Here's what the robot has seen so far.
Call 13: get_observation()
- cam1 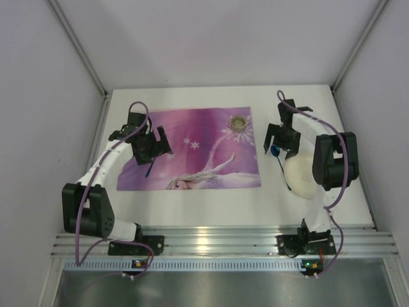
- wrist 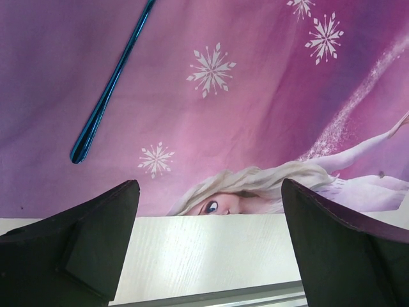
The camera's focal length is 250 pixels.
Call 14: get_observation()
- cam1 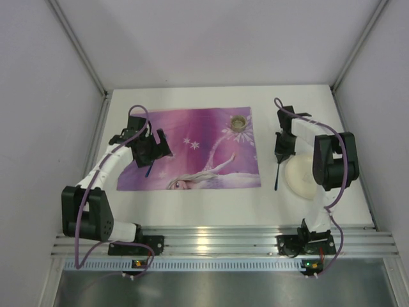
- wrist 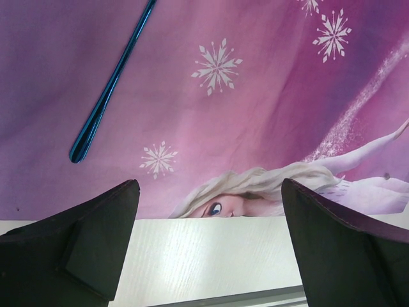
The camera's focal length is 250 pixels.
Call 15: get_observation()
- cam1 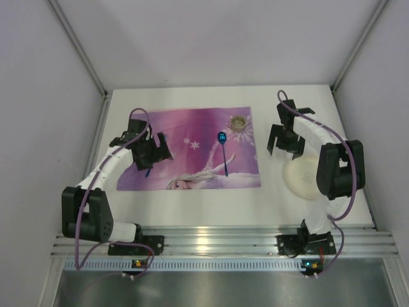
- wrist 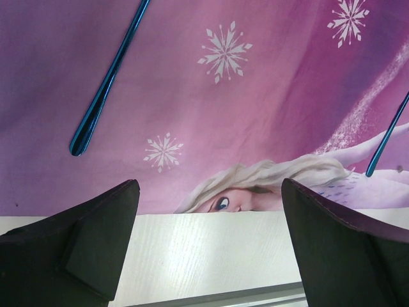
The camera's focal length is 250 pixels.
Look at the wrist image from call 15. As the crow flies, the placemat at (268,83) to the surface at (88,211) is 17 centimeters.
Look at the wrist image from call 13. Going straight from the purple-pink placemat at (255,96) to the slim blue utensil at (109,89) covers 13 centimeters.
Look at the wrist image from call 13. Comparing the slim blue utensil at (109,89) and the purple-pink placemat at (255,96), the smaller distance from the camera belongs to the slim blue utensil.
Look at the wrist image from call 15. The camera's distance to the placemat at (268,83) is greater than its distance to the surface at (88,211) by 12 centimeters.
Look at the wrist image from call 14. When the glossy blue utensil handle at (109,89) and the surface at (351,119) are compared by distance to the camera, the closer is the glossy blue utensil handle at (109,89).
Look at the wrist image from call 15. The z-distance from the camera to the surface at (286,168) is 26 centimeters.
